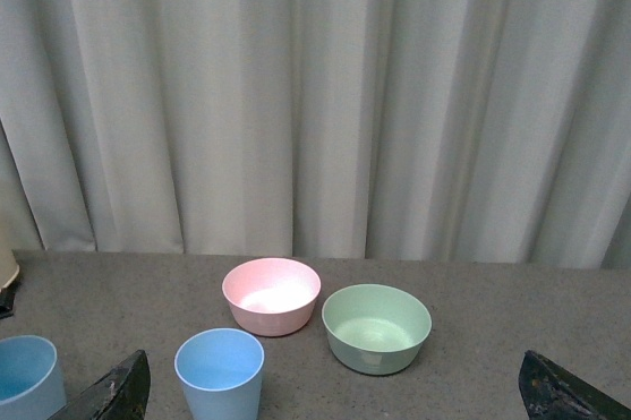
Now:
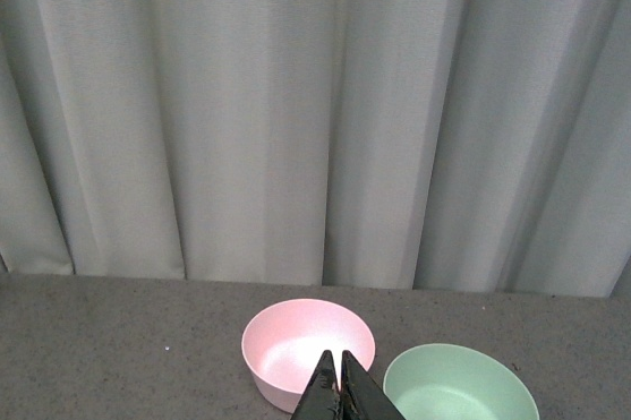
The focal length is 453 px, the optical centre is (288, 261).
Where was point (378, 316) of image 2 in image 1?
[333, 276]
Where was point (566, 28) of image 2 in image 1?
[454, 56]
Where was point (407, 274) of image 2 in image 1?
[358, 247]
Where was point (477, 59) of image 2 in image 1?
[398, 78]
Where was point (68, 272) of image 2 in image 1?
[92, 249]
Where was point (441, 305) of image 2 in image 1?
[384, 269]
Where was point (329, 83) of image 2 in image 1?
[288, 97]
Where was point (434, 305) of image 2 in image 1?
[379, 269]
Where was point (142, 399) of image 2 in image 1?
[149, 328]
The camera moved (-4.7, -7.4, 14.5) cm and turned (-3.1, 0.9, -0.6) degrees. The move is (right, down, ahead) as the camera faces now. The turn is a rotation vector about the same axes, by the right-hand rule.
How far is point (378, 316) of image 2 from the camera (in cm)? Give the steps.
Same point in image 1: (333, 276)
Lens distortion: small
Without the rotation = (333, 276) rotated by (3.1, -0.9, 0.6) degrees = (326, 252)
Shift in y = 252 - 316 = -64 px
Pixels from centre = 252 - 261 = -9 px
Depth = (focal length * move down - pixels from centre * move ahead) / shift = (453 * (-7.4) - (-9) * 14.5) / (-64) = (-3352.2 - (-130.5)) / (-64) = -3221.7 / (-64) = 50.3 cm
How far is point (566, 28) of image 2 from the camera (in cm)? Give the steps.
Same point in image 1: (454, 56)
Lens distortion: small
Without the rotation = (454, 56) rotated by (3.1, -0.9, 0.6) degrees = (453, 29)
Shift in x = 453 - 566 = -113 px
Pixels from centre = 453 - 288 = 165 px
Depth = (focal length * move right - pixels from centre * move ahead) / shift = (453 * (-4.7) - 165 * 14.5) / (-113) = (-2129.1 - 2392.5) / (-113) = -4521.6 / (-113) = 40.0 cm
